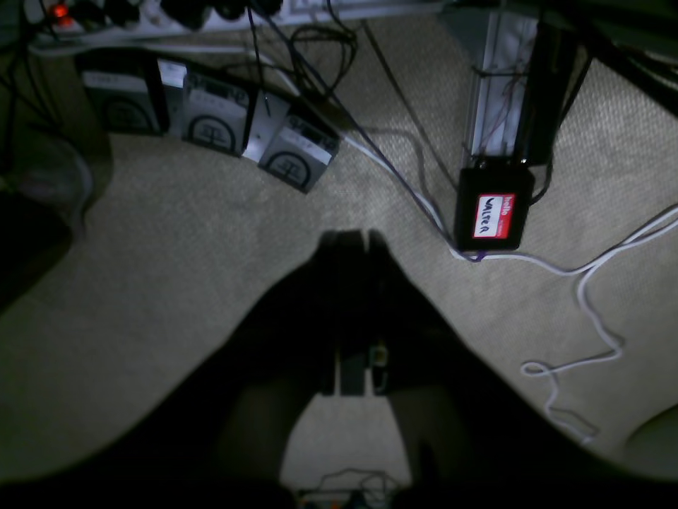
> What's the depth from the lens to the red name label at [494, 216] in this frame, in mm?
582
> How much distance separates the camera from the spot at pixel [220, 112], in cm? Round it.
56
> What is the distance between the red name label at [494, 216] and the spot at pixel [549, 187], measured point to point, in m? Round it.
0.15
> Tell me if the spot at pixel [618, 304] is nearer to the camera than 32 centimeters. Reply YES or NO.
NO
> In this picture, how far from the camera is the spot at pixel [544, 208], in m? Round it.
0.67
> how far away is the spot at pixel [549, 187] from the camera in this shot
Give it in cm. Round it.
65
